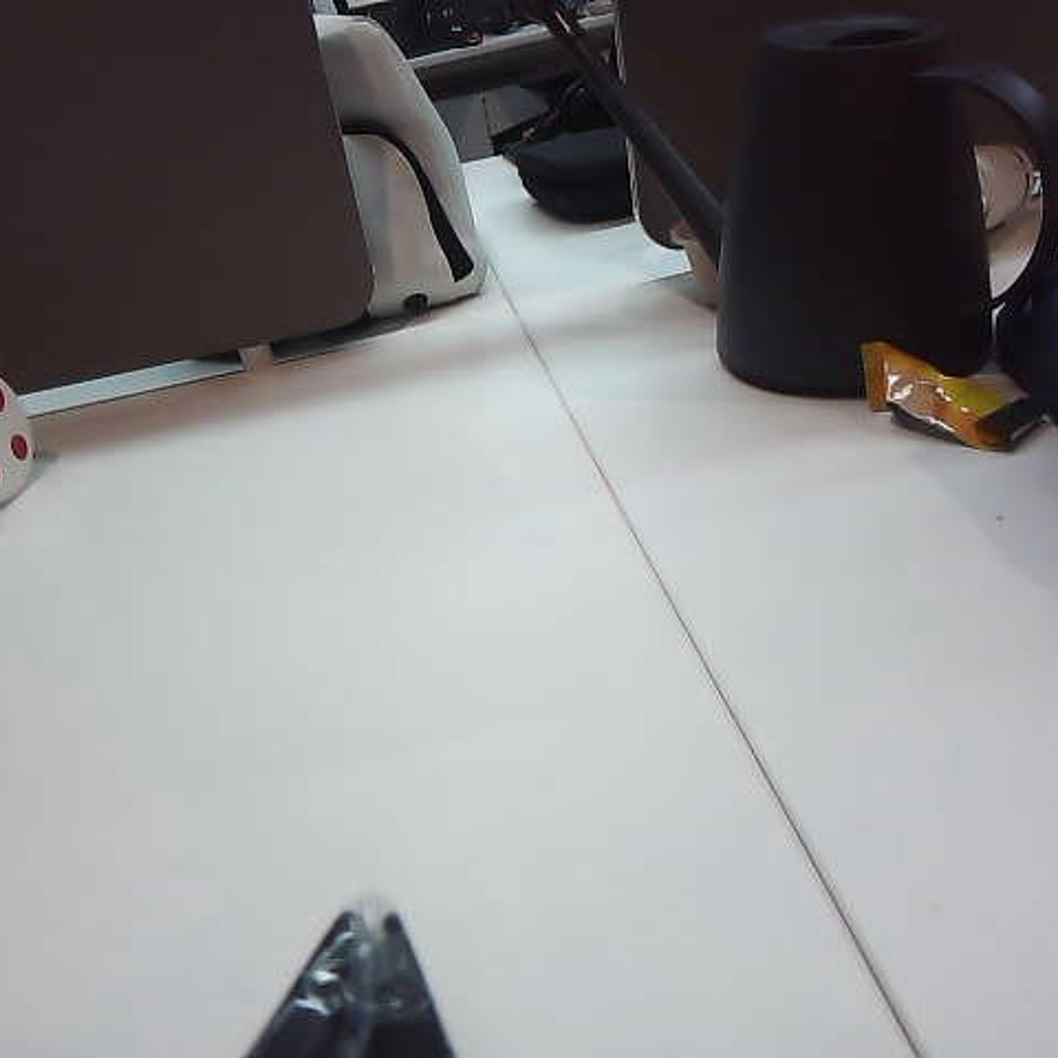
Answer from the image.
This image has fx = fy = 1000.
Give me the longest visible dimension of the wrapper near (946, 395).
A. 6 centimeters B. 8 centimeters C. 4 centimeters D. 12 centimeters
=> B.
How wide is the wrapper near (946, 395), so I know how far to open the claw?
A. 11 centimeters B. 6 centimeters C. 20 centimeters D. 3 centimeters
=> D.
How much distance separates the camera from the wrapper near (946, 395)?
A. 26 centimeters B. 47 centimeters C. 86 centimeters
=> B.
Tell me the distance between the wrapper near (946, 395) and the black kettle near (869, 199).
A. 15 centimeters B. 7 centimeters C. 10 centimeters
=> C.
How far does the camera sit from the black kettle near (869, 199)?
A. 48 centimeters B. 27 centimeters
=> A.
